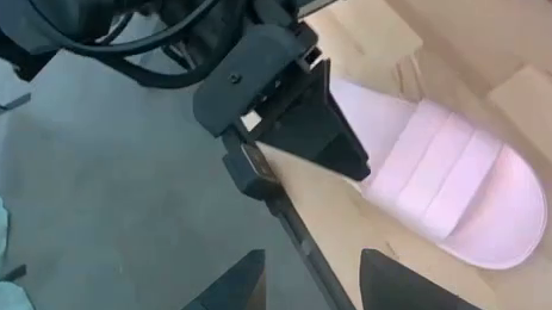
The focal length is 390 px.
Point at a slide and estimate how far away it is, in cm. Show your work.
Pixel: (452, 181)
Opposite edges: (400, 220), (463, 116)
Size in the image = √((463 − 400)² + (220 − 116)²) = 122 px
Physical size ≈ 9.4 cm
Depth = focal length × physical size ÷ size in the image = 390 × 9.4 ÷ 122 = 30.0 cm
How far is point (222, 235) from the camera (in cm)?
140.5
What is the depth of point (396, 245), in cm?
34.3
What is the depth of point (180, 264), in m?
1.445
